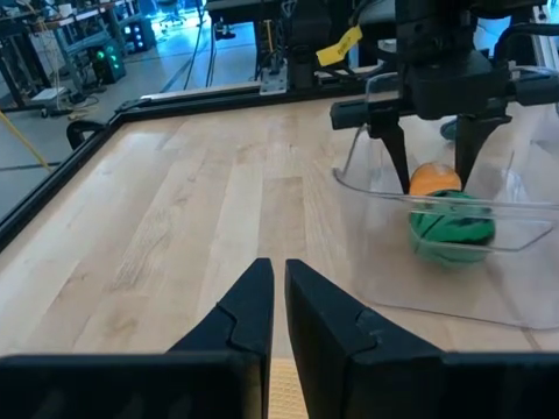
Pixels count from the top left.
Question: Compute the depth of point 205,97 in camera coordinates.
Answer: 77.0 cm

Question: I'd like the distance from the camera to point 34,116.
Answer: 355.8 cm

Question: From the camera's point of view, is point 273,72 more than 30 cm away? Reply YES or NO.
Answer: YES

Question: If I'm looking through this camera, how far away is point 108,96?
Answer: 338.3 cm

